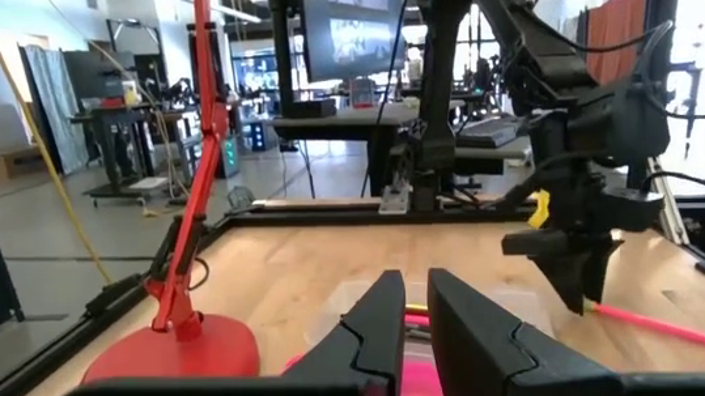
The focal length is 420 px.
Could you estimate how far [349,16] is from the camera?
1398 mm

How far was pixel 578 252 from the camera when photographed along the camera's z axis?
1.372ft

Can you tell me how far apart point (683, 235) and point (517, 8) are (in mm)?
426

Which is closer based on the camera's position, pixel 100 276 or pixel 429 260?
pixel 429 260

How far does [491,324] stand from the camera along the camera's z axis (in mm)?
72

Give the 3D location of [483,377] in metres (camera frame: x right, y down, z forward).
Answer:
(0.021, 0.029, 0.066)

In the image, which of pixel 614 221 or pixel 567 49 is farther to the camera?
pixel 567 49

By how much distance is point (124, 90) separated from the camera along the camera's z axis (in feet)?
14.800

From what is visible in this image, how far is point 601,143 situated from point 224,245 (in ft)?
1.969

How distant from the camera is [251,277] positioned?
0.613m

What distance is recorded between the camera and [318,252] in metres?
0.682

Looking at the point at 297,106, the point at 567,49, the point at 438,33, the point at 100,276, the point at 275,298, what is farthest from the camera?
the point at 100,276

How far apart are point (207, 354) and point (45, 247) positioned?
3.918m

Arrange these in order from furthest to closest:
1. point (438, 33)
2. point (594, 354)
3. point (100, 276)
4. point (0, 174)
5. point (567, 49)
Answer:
1. point (0, 174)
2. point (100, 276)
3. point (438, 33)
4. point (567, 49)
5. point (594, 354)

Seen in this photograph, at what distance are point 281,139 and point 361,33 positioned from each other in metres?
0.467

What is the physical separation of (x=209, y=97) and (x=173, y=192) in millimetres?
4544

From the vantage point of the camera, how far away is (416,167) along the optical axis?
0.732 m

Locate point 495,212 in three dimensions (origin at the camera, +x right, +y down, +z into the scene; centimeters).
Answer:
(26.0, 2.6, 76.1)

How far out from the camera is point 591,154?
388 mm

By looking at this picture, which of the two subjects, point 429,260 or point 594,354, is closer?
point 594,354

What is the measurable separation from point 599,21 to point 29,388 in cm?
481.2

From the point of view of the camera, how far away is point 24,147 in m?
4.966

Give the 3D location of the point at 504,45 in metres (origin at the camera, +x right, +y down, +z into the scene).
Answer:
(0.174, -0.175, 0.479)
